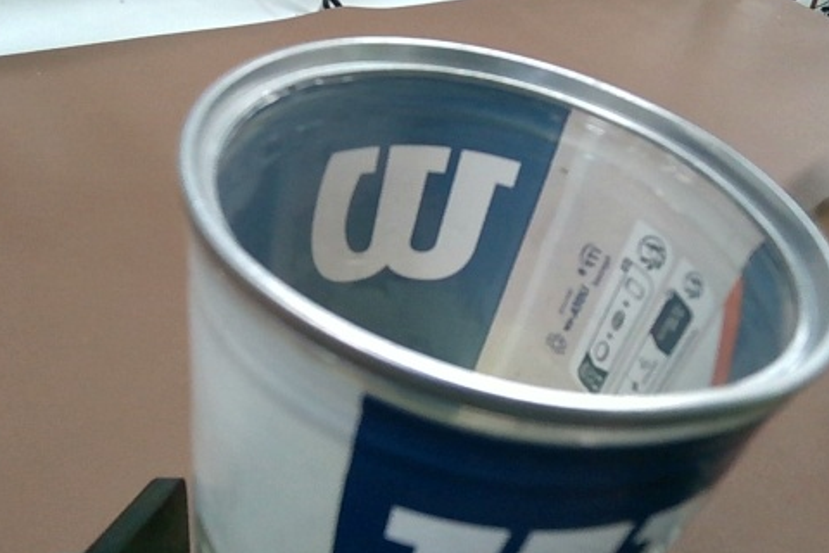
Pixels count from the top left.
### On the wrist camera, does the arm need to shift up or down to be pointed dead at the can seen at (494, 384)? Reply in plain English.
Up, in the camera frame.

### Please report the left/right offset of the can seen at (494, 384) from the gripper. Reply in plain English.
It's 18 millimeters to the right.

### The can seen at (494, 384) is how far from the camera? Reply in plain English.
Estimated at 72 millimeters.

